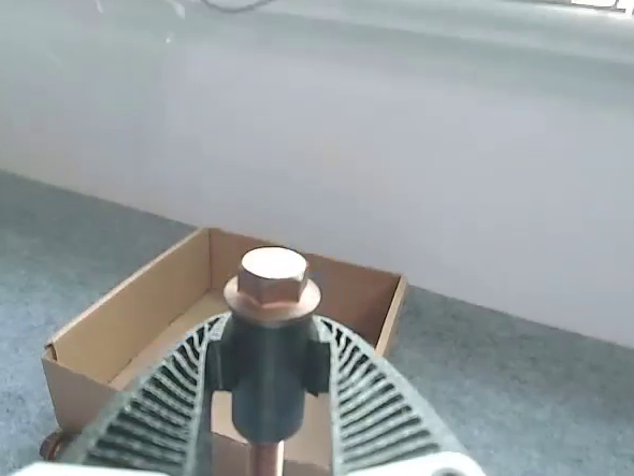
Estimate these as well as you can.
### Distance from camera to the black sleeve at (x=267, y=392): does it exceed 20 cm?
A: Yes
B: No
B

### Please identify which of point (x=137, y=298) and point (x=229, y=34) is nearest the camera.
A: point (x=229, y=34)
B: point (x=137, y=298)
B

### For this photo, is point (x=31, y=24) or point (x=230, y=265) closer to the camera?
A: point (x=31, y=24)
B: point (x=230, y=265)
B

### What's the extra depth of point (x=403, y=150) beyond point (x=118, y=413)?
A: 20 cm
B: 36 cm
B

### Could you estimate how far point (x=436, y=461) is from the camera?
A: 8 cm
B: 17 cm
A

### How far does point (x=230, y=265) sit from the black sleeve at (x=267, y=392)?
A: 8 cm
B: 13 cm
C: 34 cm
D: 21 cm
C

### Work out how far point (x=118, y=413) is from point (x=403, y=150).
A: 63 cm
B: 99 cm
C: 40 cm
C

